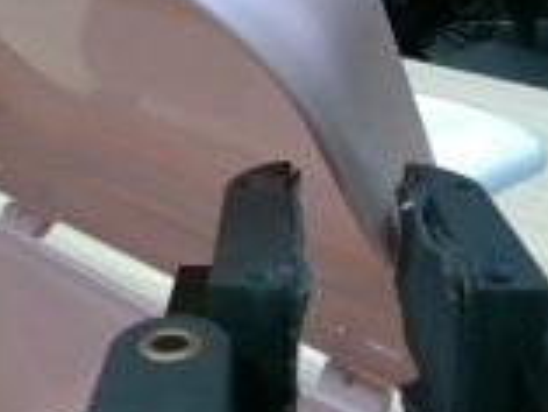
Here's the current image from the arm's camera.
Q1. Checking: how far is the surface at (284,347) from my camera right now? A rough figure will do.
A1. 3 in

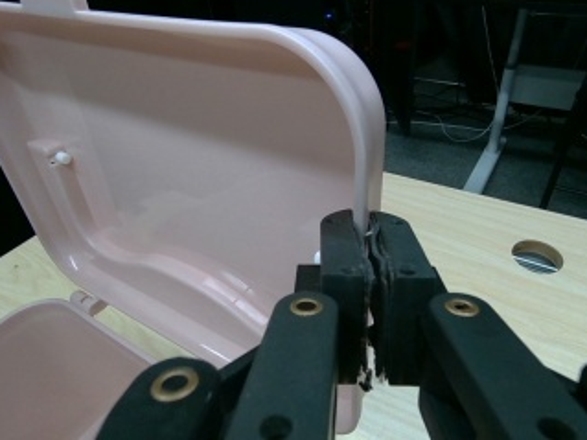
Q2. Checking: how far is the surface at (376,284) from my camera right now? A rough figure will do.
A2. 3 in

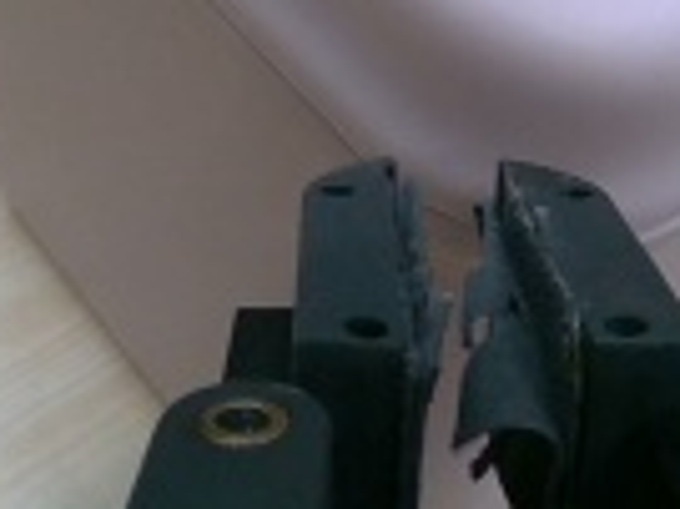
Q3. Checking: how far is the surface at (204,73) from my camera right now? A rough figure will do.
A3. 6 in

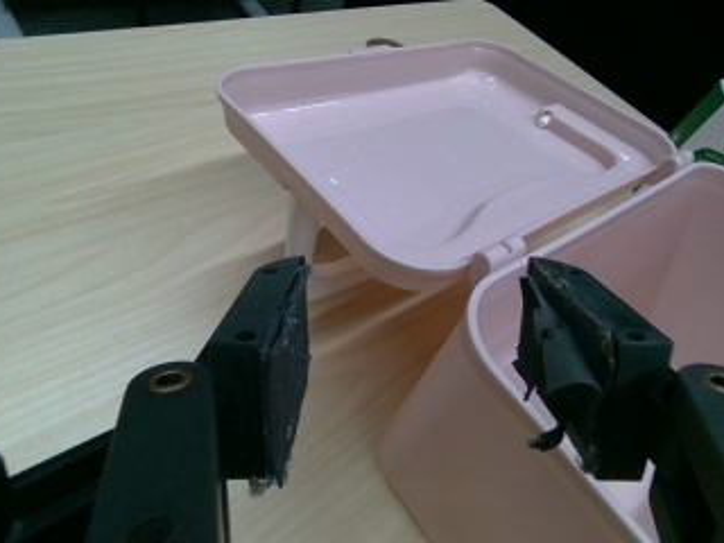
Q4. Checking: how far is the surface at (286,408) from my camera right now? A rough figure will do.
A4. 3 in

